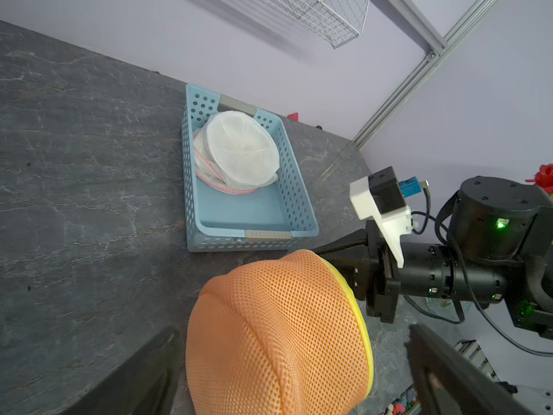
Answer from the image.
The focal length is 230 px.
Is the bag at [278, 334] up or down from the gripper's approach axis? Move the gripper down.
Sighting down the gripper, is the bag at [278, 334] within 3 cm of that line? No
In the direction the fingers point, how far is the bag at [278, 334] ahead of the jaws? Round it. Close to 5 cm.
